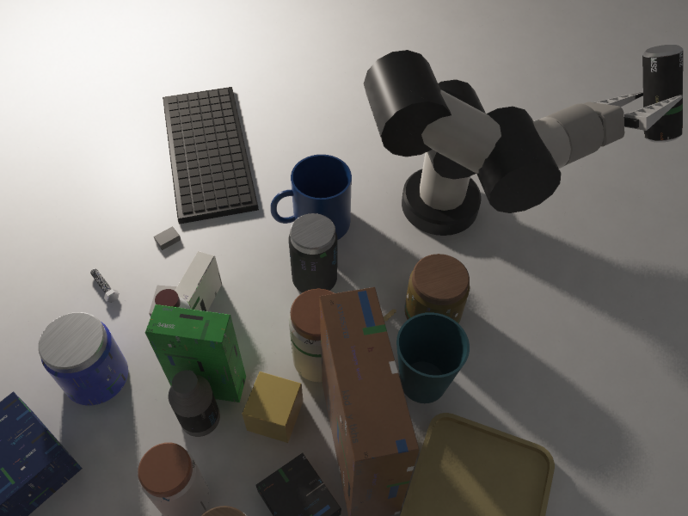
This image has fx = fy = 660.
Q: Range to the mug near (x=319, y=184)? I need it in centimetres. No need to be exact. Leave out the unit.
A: 106
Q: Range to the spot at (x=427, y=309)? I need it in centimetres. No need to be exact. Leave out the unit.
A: 89
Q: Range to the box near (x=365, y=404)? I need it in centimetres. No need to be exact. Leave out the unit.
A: 64
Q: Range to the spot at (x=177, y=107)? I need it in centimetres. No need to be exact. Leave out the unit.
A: 119
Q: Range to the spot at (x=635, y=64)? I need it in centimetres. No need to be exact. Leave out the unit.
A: 131
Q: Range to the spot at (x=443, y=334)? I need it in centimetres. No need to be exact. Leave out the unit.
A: 86
